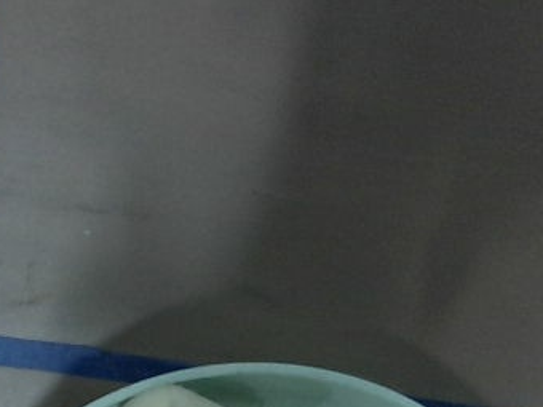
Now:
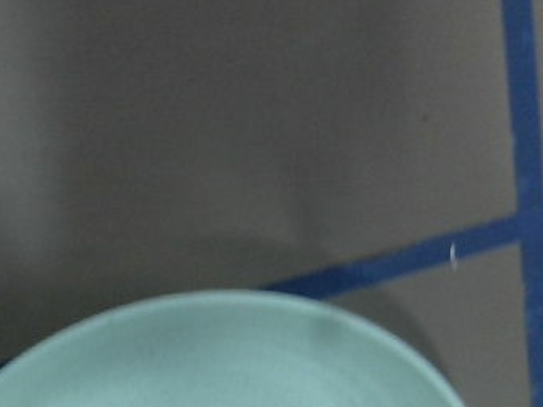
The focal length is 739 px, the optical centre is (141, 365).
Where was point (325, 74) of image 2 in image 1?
[541, 237]
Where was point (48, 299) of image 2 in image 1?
[211, 321]
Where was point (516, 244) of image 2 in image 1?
out of view
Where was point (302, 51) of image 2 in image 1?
[531, 210]
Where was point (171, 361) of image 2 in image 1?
out of view
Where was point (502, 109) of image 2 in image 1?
out of view
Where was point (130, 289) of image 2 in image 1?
[284, 344]
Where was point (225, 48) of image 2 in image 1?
[467, 179]
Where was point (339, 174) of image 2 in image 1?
[511, 328]
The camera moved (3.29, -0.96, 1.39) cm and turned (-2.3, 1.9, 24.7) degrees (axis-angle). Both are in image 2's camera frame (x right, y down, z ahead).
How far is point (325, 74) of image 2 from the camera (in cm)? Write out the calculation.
Match in image 1: (541, 237)
Lens distortion: small
With the camera's turn undone = (541, 237) rotated by (2.3, -1.9, -24.7) degrees = (420, 59)
Disparity in x = 420 - 325 = 95 px
Pixels from centre = 420 - 141 = 279 px
Depth = (focal length * move right - pixels from centre * move ahead) / disparity = (739 * 3.29 - 279 * 1.39) / 95 = (2431.31 - 387.81) / 95 = 2043.5 / 95 = 21.5 cm
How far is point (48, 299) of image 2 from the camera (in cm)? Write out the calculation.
Match in image 1: (211, 321)
Lens distortion: small
With the camera's turn undone = (211, 321) rotated by (2.3, -1.9, -24.7) degrees = (156, 272)
Disparity in x = 156 - 48 = 108 px
Pixels from centre = 156 - 141 = 15 px
Depth = (focal length * move right - pixels from centre * move ahead) / disparity = (739 * 3.29 - 15 * 1.39) / 108 = (2431.31 - 20.85) / 108 = 2410.46 / 108 = 22.3 cm
